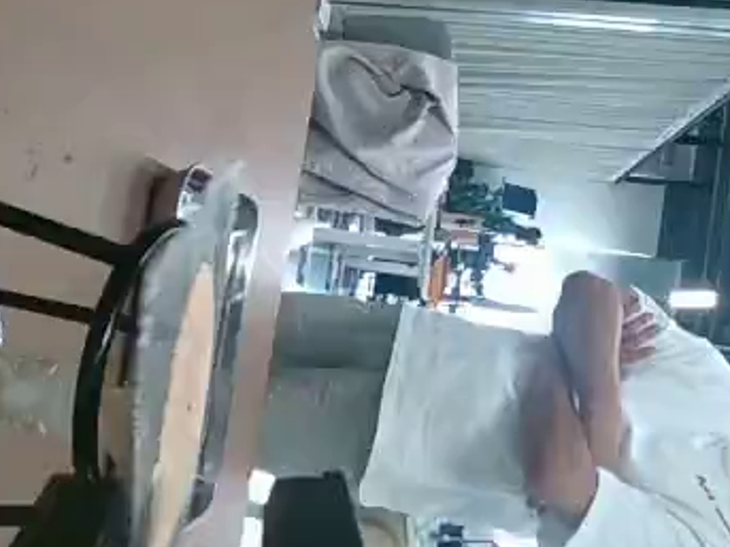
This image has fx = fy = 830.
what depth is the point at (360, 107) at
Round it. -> Approx. 170 cm.
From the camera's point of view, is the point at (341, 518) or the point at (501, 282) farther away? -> The point at (501, 282).
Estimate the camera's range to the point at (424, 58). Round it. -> Approx. 173 cm.
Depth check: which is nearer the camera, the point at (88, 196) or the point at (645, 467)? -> The point at (88, 196).
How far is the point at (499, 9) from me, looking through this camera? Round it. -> Approx. 91 cm.
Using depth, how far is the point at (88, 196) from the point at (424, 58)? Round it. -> Approx. 140 cm.
